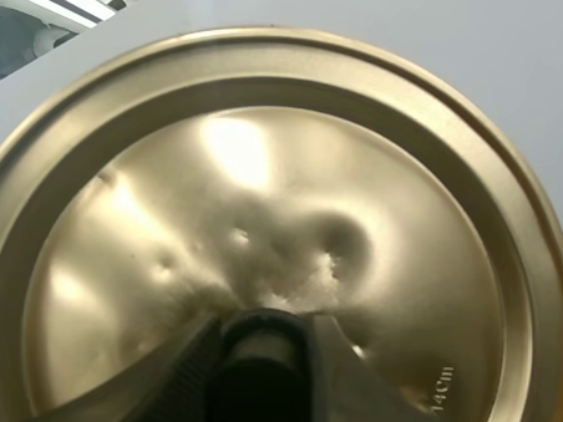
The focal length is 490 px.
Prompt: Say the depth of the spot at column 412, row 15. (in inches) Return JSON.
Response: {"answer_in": 15}

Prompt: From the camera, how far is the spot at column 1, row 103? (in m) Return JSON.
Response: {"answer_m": 0.42}

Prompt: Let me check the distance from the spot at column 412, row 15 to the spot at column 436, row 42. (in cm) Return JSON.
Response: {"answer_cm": 3}

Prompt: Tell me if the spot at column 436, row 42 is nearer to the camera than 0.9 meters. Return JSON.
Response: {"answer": true}

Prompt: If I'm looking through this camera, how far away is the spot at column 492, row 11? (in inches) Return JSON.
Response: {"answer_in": 15}

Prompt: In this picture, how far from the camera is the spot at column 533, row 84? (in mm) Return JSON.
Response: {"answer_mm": 377}

